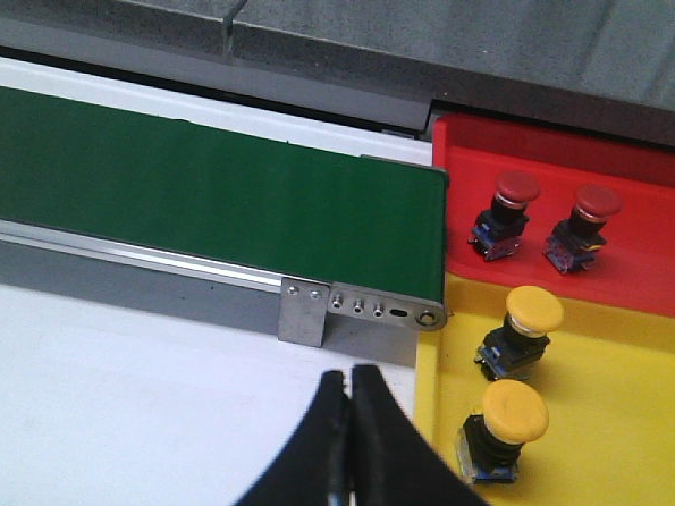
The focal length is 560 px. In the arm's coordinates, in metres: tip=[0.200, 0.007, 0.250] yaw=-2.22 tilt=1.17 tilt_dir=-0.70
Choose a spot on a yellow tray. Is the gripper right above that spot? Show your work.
Yellow tray: at (617, 471)
Where the gripper would land: below the picture
Gap right in the picture ≈ 0.200 m
Gap up in the picture ≈ 0.110 m
Picture right, in the arm's axes = (cos(yaw), sin(yaw)) = (cos(-2.22), sin(-2.22)) = (-0.605, -0.797)
Picture up, in the arm's axes = (-sin(yaw), cos(yaw)) = (0.797, -0.605)
Move = gap right × picture right + gap up × picture up = 0.200 × (-0.605, -0.797) + 0.110 × (0.797, -0.605) = (-0.033, -0.226) m
Target = tip + move = (0.200, 0.007) + (-0.033, -0.226) = (0.167, -0.219) m
Distance to move = √((-0.033)² + (-0.226)²) = 0.228 m
Lined up (within 0.02 m)? 0.228 ≥ 0.02, so no
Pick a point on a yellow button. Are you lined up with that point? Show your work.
Yellow button: at (514, 411)
Where the gripper would land: below the picture
Gap right in the picture ≈ 0.106 m
Gap up in the picture ≈ 0.104 m
Picture right, in the arm's axes = (cos(yaw), sin(yaw)) = (cos(-2.22), sin(-2.22)) = (-0.605, -0.797)
Picture up, in the arm's axes = (-sin(yaw), cos(yaw)) = (0.797, -0.605)
Move = gap right × picture right + gap up × picture up = 0.106 × (-0.605, -0.797) + 0.104 × (0.797, -0.605) = (0.019, -0.147) m
Target = tip + move = (0.200, 0.007) + (0.019, -0.147) = (0.219, -0.140) m
Distance to move = √(0.019² + (-0.147)²) = 0.148 m
Lined up (within 0.02 m)? 0.148 ≥ 0.02, so no
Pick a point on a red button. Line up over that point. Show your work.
Red button: at (516, 186)
Where the gripper would land: below the picture
Gap right in the picture ≈ 0.154 m
Gap up in the picture ≈ 0.310 m
Picture right, in the arm's axes = (cos(yaw), sin(yaw)) = (cos(-2.22), sin(-2.22)) = (-0.605, -0.797)
Picture up, in the arm's axes = (-sin(yaw), cos(yaw)) = (0.797, -0.605)
Move = gap right × picture right + gap up × picture up = 0.154 × (-0.605, -0.797) + 0.310 × (0.797, -0.605) = (0.154, -0.310) m
Target = tip + move = (0.200, 0.007) + (0.154, -0.310) = (0.354, -0.303) m
Distance to move = √(0.154² + (-0.310)²) = 0.346 m
Lined up before moving (within 0.02 m)? 0.346 ≥ 0.02, so no
